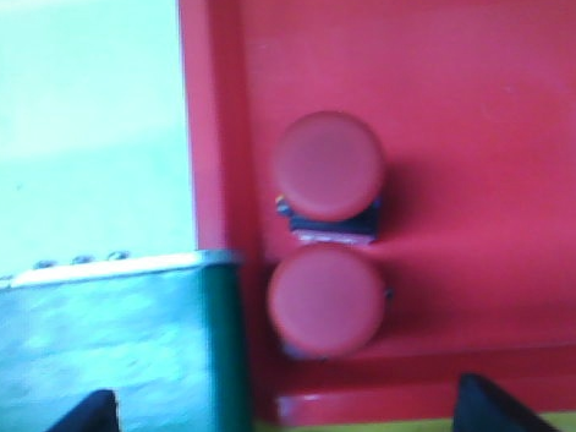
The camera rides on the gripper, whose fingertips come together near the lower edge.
side shift to align with the red tray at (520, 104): 10cm to the right
fingers to the red tray forward along the tool axis: 18cm
up/down move to align with the red tray (tool frame): 4cm up
